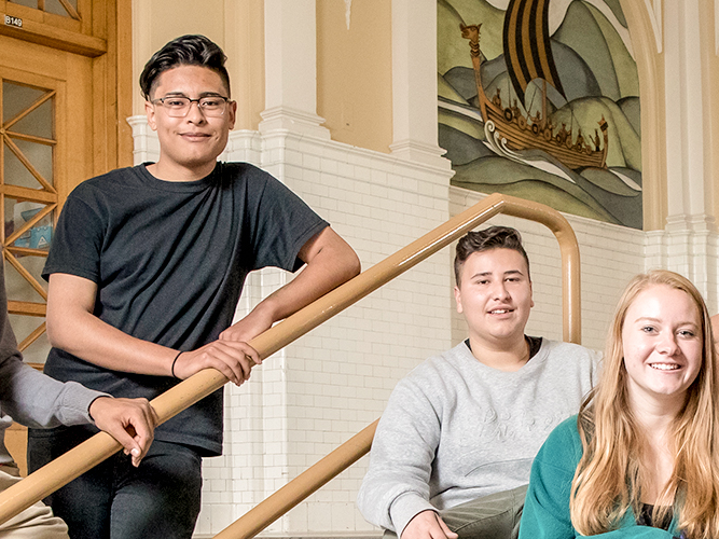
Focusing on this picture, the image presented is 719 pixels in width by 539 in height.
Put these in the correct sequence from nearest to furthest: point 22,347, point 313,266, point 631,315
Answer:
point 631,315 < point 313,266 < point 22,347

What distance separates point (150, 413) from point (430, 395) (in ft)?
1.70

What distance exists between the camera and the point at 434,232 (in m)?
2.58

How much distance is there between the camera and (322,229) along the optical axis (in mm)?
2405

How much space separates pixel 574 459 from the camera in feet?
6.44

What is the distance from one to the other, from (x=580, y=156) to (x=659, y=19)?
1.07 metres

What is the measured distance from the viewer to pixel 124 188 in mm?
2278

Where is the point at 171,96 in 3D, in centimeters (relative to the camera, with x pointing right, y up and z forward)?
(-29, 27, 224)

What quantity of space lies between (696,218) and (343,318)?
2574 mm

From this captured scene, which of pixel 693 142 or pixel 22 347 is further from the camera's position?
pixel 693 142

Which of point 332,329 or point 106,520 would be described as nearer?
point 106,520

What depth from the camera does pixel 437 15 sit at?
5.93 meters

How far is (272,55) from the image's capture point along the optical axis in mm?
5180

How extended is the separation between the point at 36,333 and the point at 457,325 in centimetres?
186

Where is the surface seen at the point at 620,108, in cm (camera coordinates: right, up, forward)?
(134, 84, 691)

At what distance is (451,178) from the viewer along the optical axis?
19.3 ft

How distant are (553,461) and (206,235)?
0.69 m

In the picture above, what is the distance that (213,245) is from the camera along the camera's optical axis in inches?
89.4

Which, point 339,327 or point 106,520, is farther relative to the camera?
point 339,327

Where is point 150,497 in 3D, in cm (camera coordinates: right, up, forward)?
(-31, -35, 215)

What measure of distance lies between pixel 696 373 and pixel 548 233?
14.3 feet

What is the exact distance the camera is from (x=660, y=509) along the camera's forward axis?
189cm

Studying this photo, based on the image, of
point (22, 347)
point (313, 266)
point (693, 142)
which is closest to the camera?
point (313, 266)
